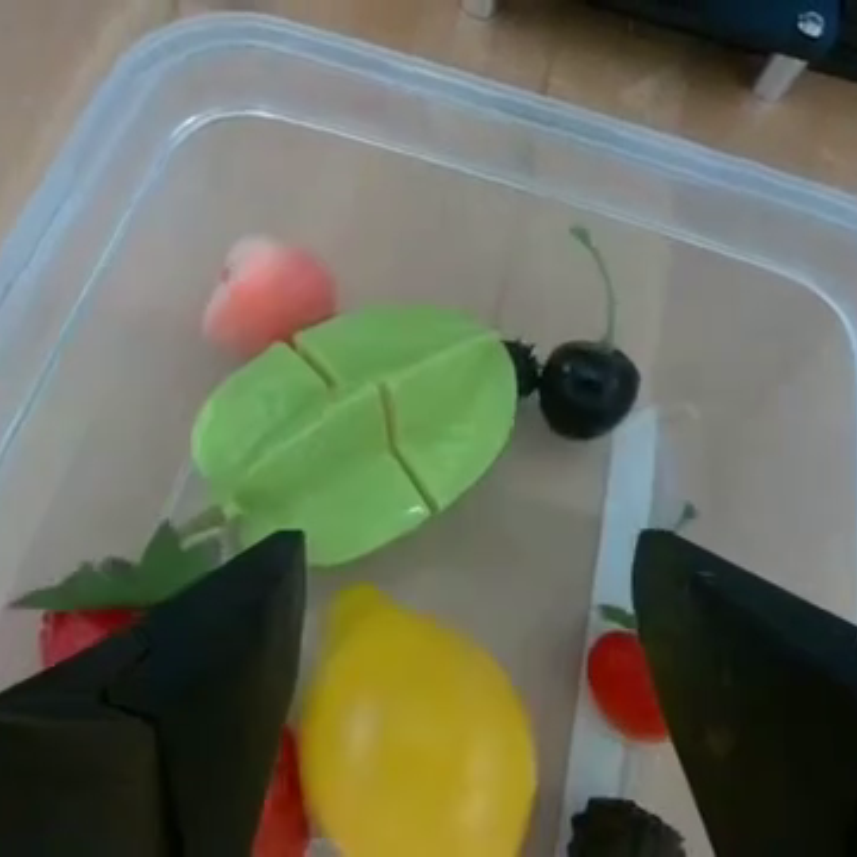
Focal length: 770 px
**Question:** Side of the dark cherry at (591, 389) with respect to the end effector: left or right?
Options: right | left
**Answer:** right

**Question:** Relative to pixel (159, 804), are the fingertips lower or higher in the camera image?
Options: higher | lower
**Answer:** higher

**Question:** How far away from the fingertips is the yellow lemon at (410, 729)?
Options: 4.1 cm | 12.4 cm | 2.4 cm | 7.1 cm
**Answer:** 4.1 cm

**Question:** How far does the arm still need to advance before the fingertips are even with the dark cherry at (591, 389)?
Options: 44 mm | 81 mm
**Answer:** 81 mm

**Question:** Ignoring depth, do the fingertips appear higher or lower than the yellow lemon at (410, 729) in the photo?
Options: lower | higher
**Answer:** higher

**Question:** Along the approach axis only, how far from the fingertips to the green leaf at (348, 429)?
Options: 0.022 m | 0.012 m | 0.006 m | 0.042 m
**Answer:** 0.042 m

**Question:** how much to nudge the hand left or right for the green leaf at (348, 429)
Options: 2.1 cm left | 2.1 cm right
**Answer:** 2.1 cm left

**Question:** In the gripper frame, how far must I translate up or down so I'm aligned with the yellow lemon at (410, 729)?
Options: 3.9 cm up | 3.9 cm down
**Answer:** 3.9 cm down

